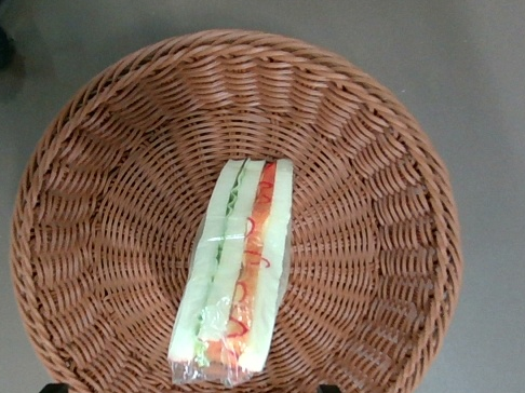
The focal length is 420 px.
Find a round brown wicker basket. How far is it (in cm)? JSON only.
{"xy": [124, 166], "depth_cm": 30.4}
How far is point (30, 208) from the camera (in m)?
0.270
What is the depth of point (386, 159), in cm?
27.2
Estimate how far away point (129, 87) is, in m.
0.259
